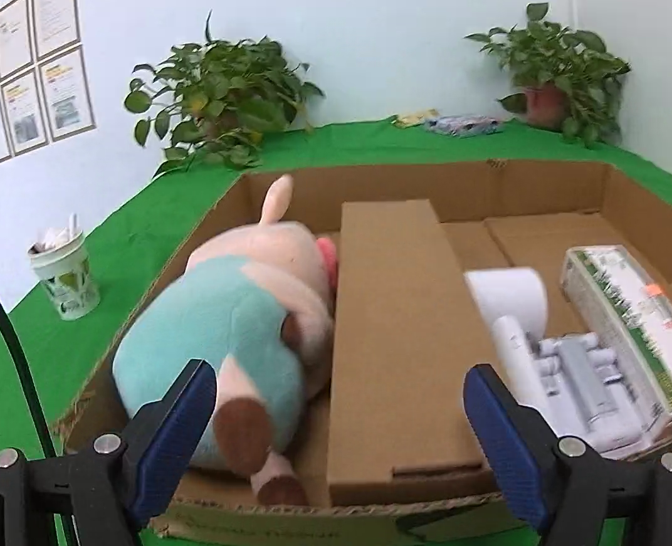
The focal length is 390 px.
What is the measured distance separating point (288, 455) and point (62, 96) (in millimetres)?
1566

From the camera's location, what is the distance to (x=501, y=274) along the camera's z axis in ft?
0.814

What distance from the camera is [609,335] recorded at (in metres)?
0.223

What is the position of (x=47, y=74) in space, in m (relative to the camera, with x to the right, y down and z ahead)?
(-1.126, -0.764, 1.049)

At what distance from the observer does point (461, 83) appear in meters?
1.075

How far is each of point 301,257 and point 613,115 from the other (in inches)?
40.37

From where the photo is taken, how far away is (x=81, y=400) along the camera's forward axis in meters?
0.150

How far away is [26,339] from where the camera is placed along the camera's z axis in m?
0.332

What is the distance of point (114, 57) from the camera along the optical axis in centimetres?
104.4

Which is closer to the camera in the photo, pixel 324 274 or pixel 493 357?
pixel 493 357

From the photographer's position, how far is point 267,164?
799mm

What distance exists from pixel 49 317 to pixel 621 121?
130.8cm

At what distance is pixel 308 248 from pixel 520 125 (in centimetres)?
105.4

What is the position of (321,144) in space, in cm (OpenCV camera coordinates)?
(-3.6, -31.0, 90.3)

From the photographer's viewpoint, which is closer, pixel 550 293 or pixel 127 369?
pixel 127 369

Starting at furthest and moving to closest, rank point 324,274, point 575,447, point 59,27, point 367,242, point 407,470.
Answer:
point 59,27
point 367,242
point 324,274
point 407,470
point 575,447

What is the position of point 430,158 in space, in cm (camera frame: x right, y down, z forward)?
(18.1, -21.8, 70.9)

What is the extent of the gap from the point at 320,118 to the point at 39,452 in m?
1.151

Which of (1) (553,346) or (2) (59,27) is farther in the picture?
(2) (59,27)

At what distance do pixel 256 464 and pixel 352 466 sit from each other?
0.136ft

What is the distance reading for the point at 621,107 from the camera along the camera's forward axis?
794mm

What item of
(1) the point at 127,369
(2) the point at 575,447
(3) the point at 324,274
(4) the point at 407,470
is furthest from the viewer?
(3) the point at 324,274

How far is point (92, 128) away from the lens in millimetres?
1174
